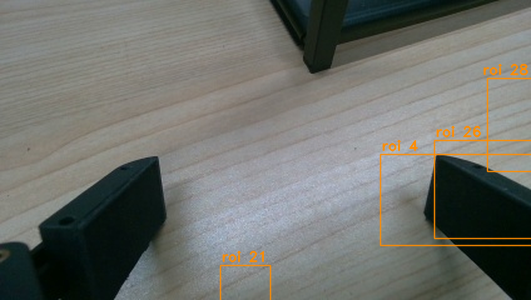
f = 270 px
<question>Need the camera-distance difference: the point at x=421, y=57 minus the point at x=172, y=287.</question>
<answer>3.6 cm.</answer>
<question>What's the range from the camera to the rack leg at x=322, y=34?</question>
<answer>8.9 cm.</answer>
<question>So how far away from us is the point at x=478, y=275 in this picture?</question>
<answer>7.5 cm.</answer>
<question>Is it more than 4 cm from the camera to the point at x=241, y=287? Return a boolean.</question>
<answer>True</answer>
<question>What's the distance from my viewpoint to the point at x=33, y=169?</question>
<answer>8.7 cm.</answer>
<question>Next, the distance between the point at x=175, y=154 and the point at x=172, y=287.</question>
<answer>4.0 cm.</answer>
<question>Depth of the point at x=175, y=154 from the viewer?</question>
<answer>9.0 cm.</answer>
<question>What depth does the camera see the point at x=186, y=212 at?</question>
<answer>8.2 cm.</answer>
